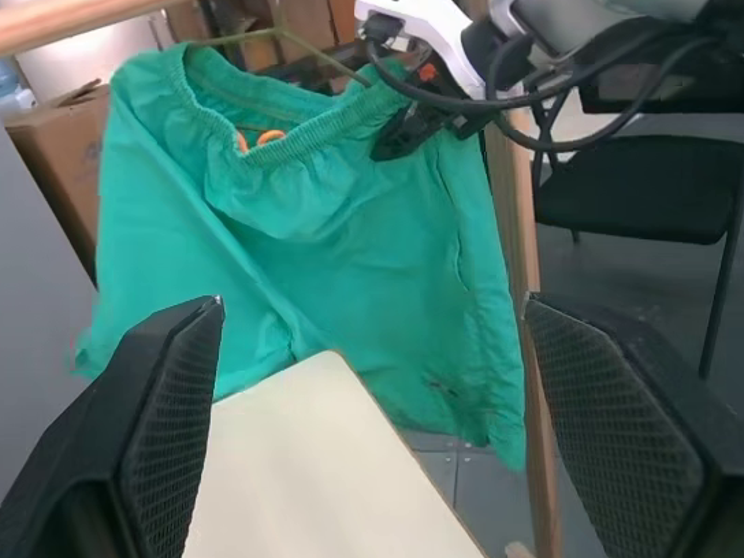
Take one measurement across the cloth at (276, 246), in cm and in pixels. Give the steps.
Physical size ≈ 32.6 cm
Endpoints: (100, 225), (504, 275)
Size in pixels = √((504 - 100)² + (275 - 225)²) = 407 px
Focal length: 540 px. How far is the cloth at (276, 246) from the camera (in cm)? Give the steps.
Depth = focal length × physical size / size in pixels = 540 × 32.6 / 407 = 43.3 cm
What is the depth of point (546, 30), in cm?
30.0
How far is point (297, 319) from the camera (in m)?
0.471
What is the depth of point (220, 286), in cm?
46.3
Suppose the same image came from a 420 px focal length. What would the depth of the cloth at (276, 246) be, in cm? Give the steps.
Depth = focal length × physical size / size in pixels = 420 × 32.6 / 407 = 33.6 cm
